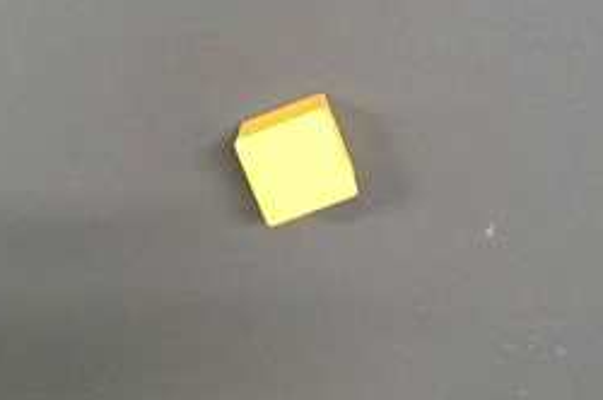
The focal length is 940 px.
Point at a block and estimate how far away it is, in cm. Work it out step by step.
Position in the image: (297, 162)
Endpoints: (275, 110), (315, 213)
Span in the image = √((315 − 275)² + (213 − 110)²) = 110 px
True span ≈ 5.8 cm
Distance = focal length × true span / span in the image = 940 × 5.8 / 110 = 49.6 cm
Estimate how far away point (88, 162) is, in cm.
53.2
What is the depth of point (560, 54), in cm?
51.2
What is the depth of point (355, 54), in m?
0.514
